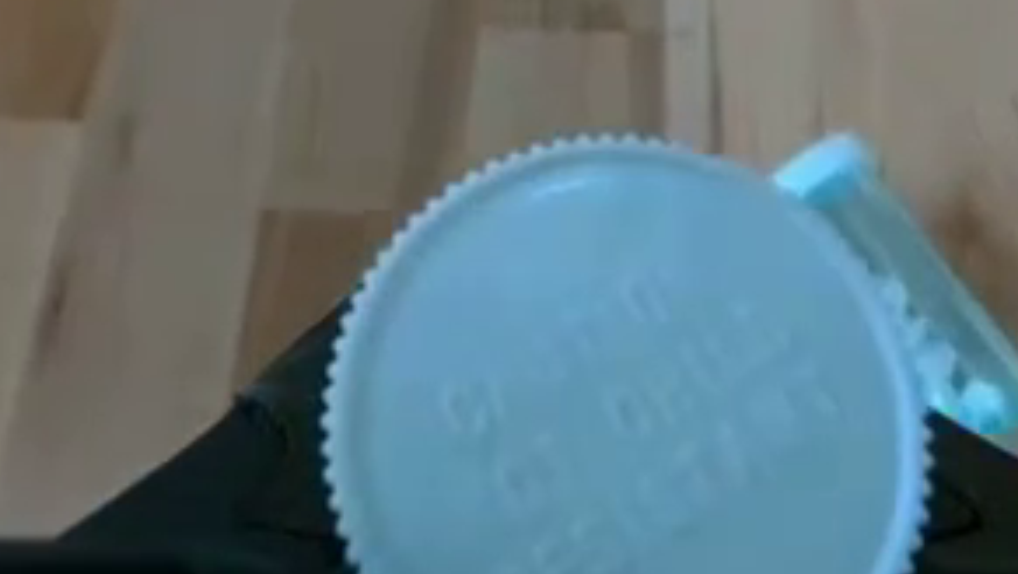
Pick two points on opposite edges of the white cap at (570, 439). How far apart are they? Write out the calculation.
Actual size: about 3.2 cm
Edges: (327, 439), (925, 439)
Size in pixels = 925 - 327 = 598 px
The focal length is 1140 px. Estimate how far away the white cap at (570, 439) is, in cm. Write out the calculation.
Depth = focal length * actual size / size in pixels = 1140 * 3.2 / 598 = 6.1 cm
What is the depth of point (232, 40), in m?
0.267
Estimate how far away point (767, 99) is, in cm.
25.3
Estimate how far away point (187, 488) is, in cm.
6.3
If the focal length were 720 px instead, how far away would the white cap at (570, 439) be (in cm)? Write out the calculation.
Depth = focal length * actual size / size in pixels = 720 * 3.2 / 598 = 3.9 cm
